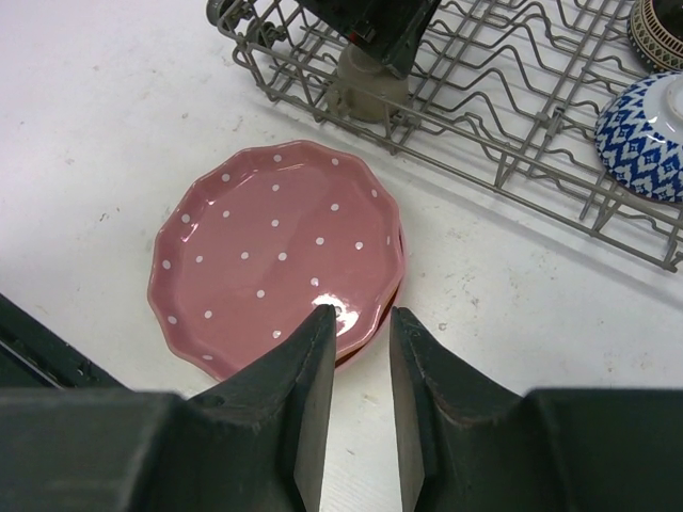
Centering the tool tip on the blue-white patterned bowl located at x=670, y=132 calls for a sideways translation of 23.5 cm right.
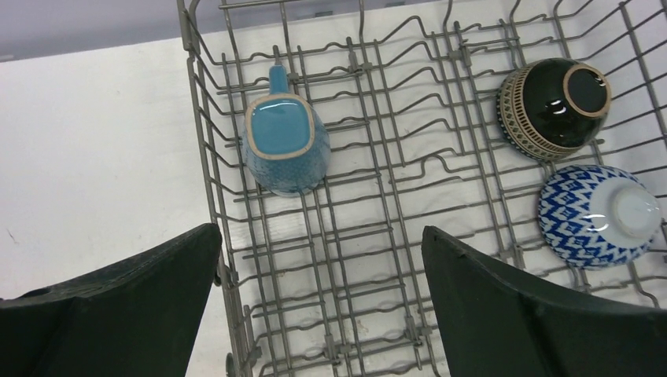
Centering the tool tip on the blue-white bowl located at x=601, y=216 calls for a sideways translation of 26.1 cm right.
